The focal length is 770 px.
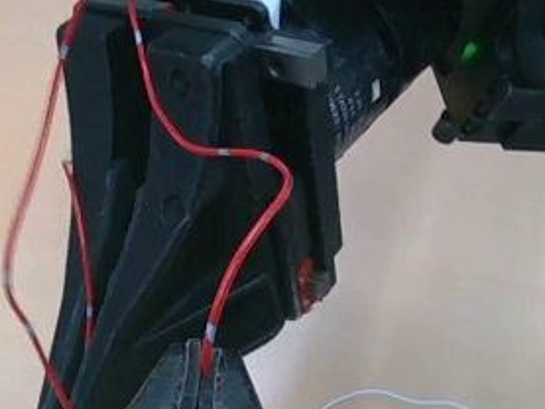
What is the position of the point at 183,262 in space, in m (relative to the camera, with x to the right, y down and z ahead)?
(-0.024, 0.016, 0.211)

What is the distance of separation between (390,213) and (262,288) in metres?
0.27

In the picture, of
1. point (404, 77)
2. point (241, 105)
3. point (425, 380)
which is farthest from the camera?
point (425, 380)

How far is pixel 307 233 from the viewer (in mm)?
232

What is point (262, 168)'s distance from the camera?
0.698 ft

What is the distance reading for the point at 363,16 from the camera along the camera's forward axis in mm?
248

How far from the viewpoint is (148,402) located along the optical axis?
0.355 ft

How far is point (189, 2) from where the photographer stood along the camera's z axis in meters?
0.21

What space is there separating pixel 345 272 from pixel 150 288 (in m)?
0.28

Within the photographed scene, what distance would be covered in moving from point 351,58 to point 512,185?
30.8cm

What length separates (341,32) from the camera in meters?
0.24

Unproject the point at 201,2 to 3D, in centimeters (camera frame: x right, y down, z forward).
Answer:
(-1.9, -5.2, 20.6)

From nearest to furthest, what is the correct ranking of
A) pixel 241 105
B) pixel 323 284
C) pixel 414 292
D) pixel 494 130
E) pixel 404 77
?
pixel 241 105
pixel 323 284
pixel 404 77
pixel 494 130
pixel 414 292

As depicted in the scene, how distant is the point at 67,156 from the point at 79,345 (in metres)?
0.32

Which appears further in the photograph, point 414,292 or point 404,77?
point 414,292

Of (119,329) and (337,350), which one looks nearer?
(119,329)

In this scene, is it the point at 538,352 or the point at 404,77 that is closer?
the point at 404,77

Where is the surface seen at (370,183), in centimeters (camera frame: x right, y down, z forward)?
(6.4, -1.3, 51.1)

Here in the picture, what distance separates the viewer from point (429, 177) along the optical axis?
1.690ft

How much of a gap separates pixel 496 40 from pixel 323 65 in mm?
98

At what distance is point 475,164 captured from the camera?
524 millimetres

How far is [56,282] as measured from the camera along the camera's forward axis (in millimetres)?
459

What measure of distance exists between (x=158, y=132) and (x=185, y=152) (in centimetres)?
1.0
